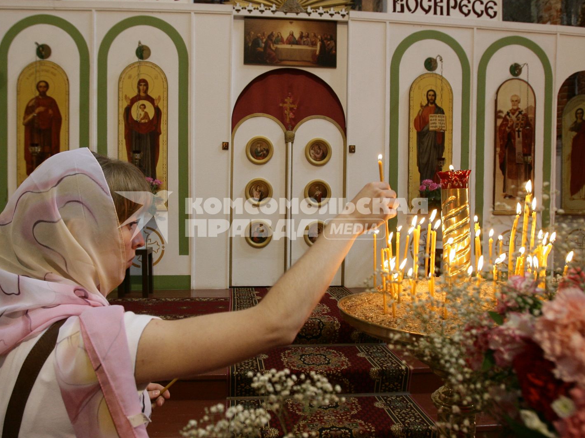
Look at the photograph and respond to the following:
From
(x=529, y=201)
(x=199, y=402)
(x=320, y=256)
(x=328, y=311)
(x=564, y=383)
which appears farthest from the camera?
(x=328, y=311)

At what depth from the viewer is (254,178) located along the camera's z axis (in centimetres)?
673

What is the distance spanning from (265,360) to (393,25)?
211 inches

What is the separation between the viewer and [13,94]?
6.16 metres

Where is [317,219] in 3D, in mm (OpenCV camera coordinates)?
(373, 7, 6876)

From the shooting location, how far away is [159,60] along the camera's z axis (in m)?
6.39

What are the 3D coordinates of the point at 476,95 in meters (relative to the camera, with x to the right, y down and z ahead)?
(2.84, -1.92, 7.00)

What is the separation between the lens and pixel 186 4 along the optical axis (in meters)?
6.39

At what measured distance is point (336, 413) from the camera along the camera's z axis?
3.34 meters

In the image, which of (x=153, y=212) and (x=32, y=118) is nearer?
(x=153, y=212)

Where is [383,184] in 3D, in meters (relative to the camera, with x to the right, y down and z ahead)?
(0.26, -0.10, 1.29)

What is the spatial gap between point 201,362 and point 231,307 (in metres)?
4.51

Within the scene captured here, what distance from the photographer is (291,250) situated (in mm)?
6774

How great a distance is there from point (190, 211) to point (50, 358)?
557 cm

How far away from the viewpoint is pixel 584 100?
7.46 metres

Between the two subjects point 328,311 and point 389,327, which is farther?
point 328,311

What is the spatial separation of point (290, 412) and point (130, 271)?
382 cm

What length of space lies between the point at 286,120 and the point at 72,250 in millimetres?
5963

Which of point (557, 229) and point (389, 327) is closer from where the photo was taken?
point (557, 229)

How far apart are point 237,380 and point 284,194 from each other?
3583 millimetres

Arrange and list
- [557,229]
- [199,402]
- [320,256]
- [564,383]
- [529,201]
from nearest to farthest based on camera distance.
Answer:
1. [564,383]
2. [320,256]
3. [557,229]
4. [529,201]
5. [199,402]

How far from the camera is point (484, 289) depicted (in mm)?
2671

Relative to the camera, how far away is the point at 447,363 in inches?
43.4
